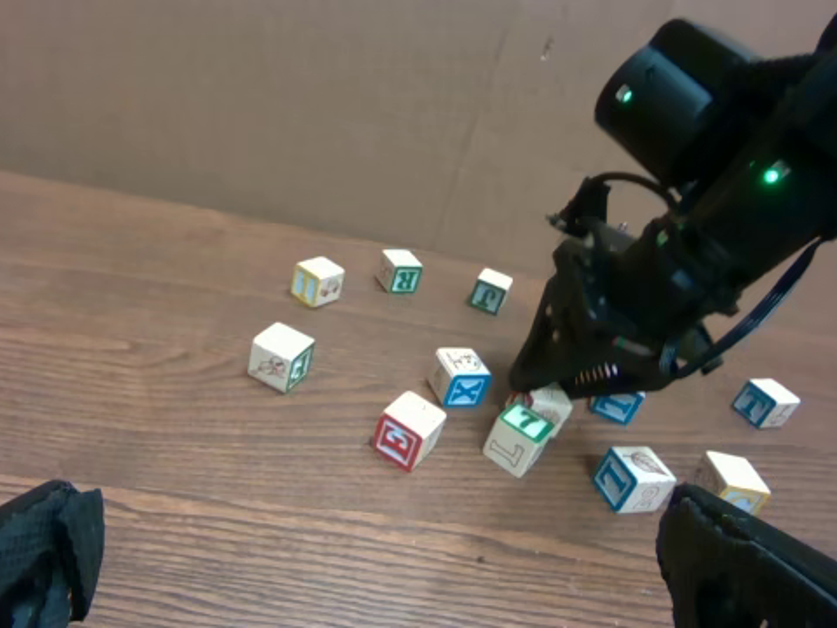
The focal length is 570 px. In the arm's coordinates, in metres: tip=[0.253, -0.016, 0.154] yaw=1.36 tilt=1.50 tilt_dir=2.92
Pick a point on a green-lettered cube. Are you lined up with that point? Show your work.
Green-lettered cube: at (400, 271)
Where the gripper would land if lowered vertically: below the image
Gap right in the image ≈ 0.067 m
Gap up in the image ≈ 0.399 m
Image right, in the arm's axes = (cos(yaw), sin(yaw)) = (cos(1.36), sin(1.36)) = (0.209, 0.978)
Image up, in the arm's axes = (-sin(yaw), cos(yaw)) = (-0.978, 0.209)
Move = gap right * image right + gap up * image up = 0.067 * (0.209, 0.978) + 0.399 * (-0.978, 0.209) = (-0.376, 0.149) m
Goal = tip + move = (0.253, -0.016) + (-0.376, 0.149) = (-0.123, 0.133) m
Length of the move = sqrt((-0.376)^2 + 0.149^2) = 0.404 m
Lined up (within 0.02 m)? 0.404 >= 0.02, so no
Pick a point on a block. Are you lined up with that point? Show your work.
Block: at (632, 478)
Where the gripper would land if lowered vertically: below the image
Gap right in the image ≈ 0.200 m
Gap up in the image ≈ 0.179 m
Image right, in the arm's axes = (cos(yaw), sin(yaw)) = (cos(1.36), sin(1.36)) = (0.209, 0.978)
Image up, in the arm's axes = (-sin(yaw), cos(yaw)) = (-0.978, 0.209)
Move = gap right * image right + gap up * image up = 0.200 * (0.209, 0.978) + 0.179 * (-0.978, 0.209) = (-0.133, 0.233) m
Goal = tip + move = (0.253, -0.016) + (-0.133, 0.233) = (0.120, 0.217) m
Length of the move = sqrt((-0.133)^2 + 0.233^2) = 0.268 m
Lined up (within 0.02 m)? 0.268 >= 0.02, so no
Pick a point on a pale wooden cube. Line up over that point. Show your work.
Pale wooden cube: at (279, 365)
Where the gripper would land if lowered vertically: below the image
Gap right in the image ≈ -0.019 m
Gap up in the image ≈ 0.231 m
Image right, in the arm's axes = (cos(yaw), sin(yaw)) = (cos(1.36), sin(1.36)) = (0.209, 0.978)
Image up, in the arm's axes = (-sin(yaw), cos(yaw)) = (-0.978, 0.209)
Move = gap right * image right + gap up * image up = -0.019 * (0.209, 0.978) + 0.231 * (-0.978, 0.209) = (-0.230, 0.030) m
Goal = tip + move = (0.253, -0.016) + (-0.230, 0.030) = (0.023, 0.014) m
Length of the move = sqrt((-0.230)^2 + 0.030^2) = 0.232 m
Lined up before the move (within 0.02 m)? 0.232 >= 0.02, so no
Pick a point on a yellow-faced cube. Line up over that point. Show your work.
Yellow-faced cube: at (729, 478)
Where the gripper would land if lowered vertically: below the image
Gap right in the image ≈ 0.273 m
Gap up in the image ≈ 0.192 m
Image right, in the arm's axes = (cos(yaw), sin(yaw)) = (cos(1.36), sin(1.36)) = (0.209, 0.978)
Image up, in the arm's axes = (-sin(yaw), cos(yaw)) = (-0.978, 0.209)
Move = gap right * image right + gap up * image up = 0.273 * (0.209, 0.978) + 0.192 * (-0.978, 0.209) = (-0.131, 0.307) m
Goal = tip + move = (0.253, -0.016) + (-0.131, 0.307) = (0.122, 0.291) m
Length of the move = sqrt((-0.131)^2 + 0.307^2) = 0.334 m
Lined up before the move (within 0.02 m)? 0.334 >= 0.02, so no
